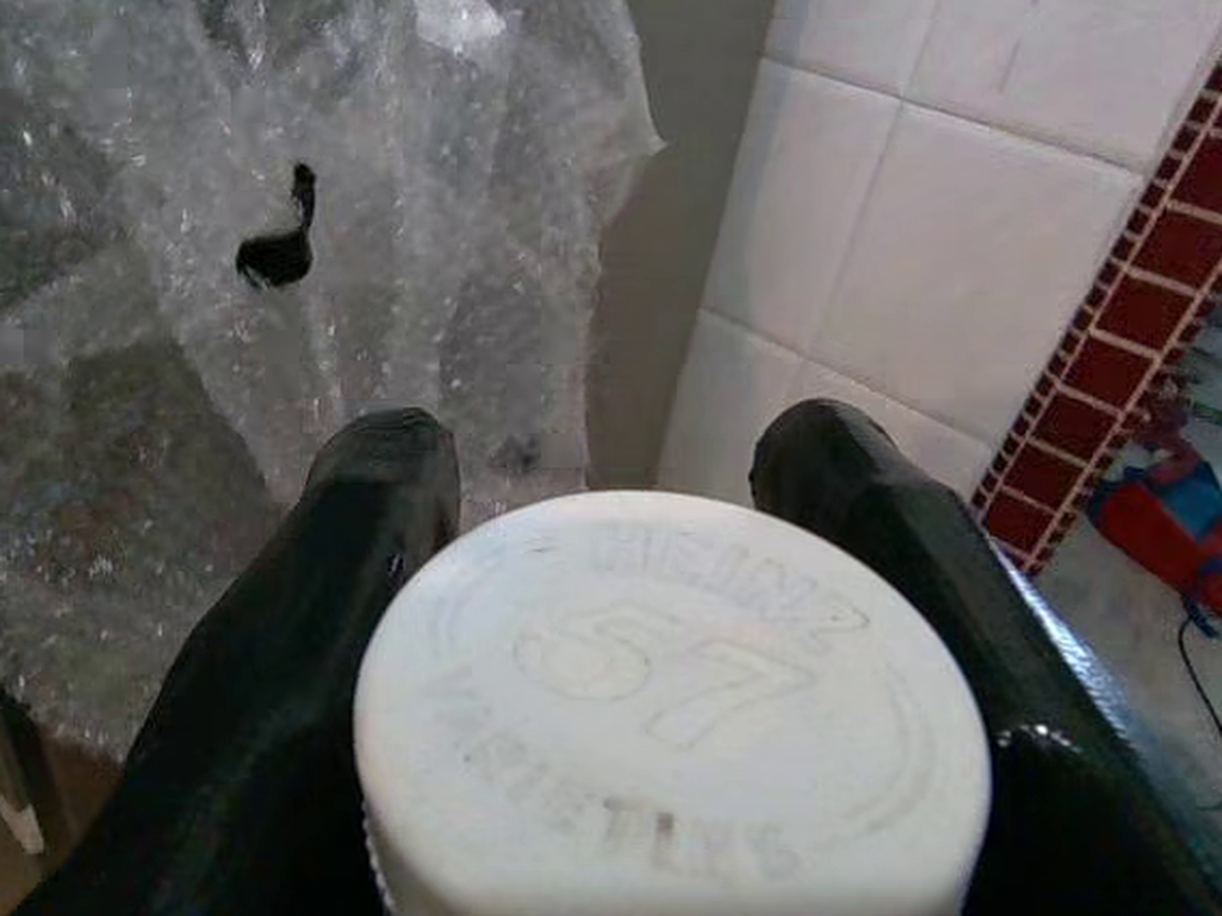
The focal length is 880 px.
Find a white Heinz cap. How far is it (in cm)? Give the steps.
Pixel: (639, 701)
Endpoints: (356, 704), (973, 704)
Span in pixels = 973 - 356 = 617 px
Real span ≈ 4.0 cm
Depth = focal length × real span / span in pixels = 880 × 4.0 / 617 = 5.7 cm
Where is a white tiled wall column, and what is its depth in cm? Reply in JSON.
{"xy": [988, 48], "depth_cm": 61.8}
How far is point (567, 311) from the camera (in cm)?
40.3
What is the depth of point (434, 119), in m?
0.299
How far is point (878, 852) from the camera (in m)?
0.052
